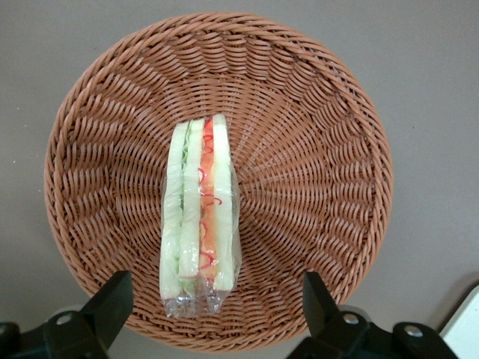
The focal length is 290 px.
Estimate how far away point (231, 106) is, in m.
0.273
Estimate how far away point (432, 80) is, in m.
0.285
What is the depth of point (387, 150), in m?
0.236
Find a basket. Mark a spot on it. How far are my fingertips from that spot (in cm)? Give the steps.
Where the fingertips would meet: pixel (220, 276), depth ≈ 16.3 cm
Basket: pixel (310, 147), depth ≈ 27.9 cm
Ahead = object depth - fingertip depth = 27.9 - 16.3 = 11.6 cm
Right of the fingertips ≈ 7.8 cm
Down from the fingertips ≈ -8.7 cm
Distance = √(ahead² + right² + down²) = √(11.6² + 7.8² + (-8.7)²) = 16.5 cm
